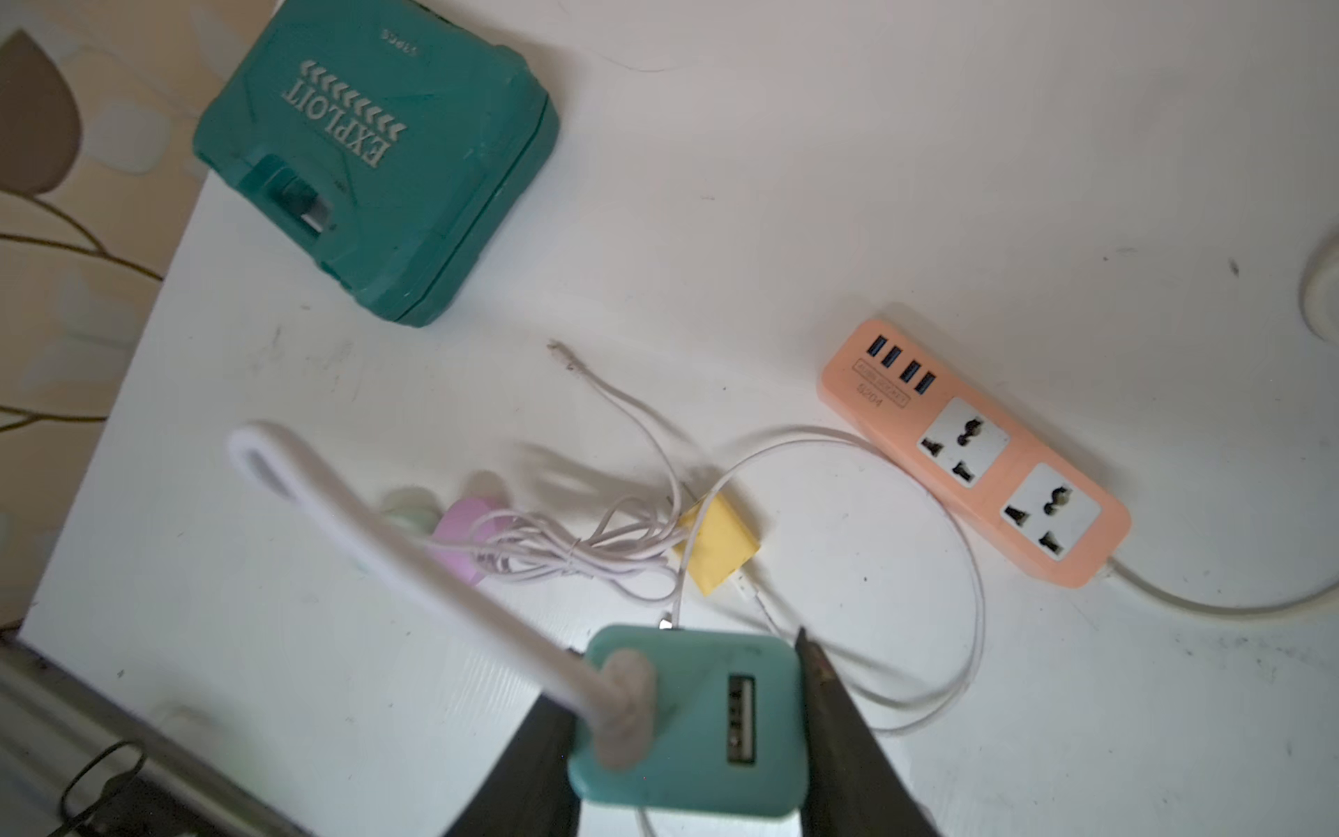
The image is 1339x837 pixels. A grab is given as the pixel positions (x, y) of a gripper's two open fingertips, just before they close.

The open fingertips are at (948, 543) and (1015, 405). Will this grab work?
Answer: Yes

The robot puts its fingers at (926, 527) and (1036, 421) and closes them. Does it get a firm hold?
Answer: Yes

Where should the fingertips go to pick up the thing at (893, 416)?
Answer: [[904, 498], [995, 395]]

